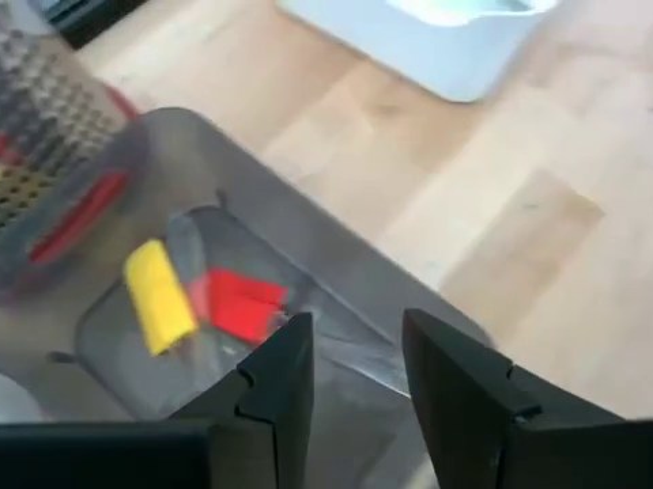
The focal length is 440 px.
1. the depth at the surface at (385, 465)?
Around 22.2 centimetres.
2. Which is further into the scene, the grey bin at (324, 294) or the surface at (305, 78)?
The surface at (305, 78).
3. I'd like the distance from the camera to the surface at (45, 404).
Around 22.7 centimetres.
4. Please report the distance between the lens and the surface at (83, 169).
Around 23.3 centimetres.
5. Looking at this photo, what's the depth of the surface at (397, 22)?
Around 27.0 centimetres.
